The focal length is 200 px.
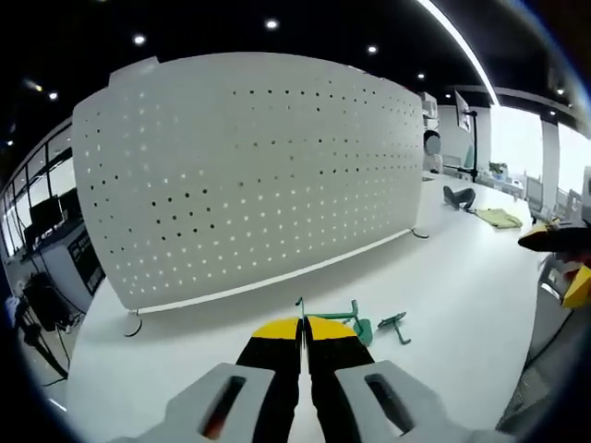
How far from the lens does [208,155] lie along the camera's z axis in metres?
0.223

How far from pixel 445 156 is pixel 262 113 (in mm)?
4440

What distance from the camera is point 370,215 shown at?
0.389 meters

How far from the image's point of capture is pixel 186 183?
0.223 meters

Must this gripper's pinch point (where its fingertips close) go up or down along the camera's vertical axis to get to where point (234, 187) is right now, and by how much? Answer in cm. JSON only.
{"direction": "up", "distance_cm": 10.3}

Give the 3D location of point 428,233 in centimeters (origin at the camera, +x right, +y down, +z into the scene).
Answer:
(35.4, 2.2, 46.0)

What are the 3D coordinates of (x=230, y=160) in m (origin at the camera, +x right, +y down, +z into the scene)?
(-0.093, -0.088, 0.239)

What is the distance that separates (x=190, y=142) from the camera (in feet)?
0.677

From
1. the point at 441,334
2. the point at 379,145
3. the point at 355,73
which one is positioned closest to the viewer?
the point at 441,334

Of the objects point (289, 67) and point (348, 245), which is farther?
point (348, 245)

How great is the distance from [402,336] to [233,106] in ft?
1.230

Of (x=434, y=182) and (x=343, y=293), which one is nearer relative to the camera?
(x=343, y=293)

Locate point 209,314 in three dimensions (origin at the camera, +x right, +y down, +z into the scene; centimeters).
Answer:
(-14.4, 13.9, 26.2)

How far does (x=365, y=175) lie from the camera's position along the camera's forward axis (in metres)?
0.346

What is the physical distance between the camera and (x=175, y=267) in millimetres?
251

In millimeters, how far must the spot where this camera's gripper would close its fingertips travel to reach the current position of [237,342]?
162

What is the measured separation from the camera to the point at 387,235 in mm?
442

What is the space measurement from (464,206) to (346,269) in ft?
2.397

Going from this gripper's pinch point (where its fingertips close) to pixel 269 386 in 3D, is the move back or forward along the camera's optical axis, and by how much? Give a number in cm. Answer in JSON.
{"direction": "back", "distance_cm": 8.1}

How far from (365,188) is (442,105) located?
238.57 inches

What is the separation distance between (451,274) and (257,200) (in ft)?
1.267

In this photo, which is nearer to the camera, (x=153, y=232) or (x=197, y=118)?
(x=197, y=118)

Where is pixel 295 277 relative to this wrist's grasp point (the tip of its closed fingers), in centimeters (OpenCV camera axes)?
(-0.6, 4.3, 22.3)

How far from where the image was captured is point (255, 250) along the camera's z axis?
0.990 ft

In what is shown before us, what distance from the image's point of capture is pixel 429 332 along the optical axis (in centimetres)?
19.6

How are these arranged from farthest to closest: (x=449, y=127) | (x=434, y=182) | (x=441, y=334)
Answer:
(x=449, y=127) → (x=434, y=182) → (x=441, y=334)

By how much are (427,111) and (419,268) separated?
191.09 inches
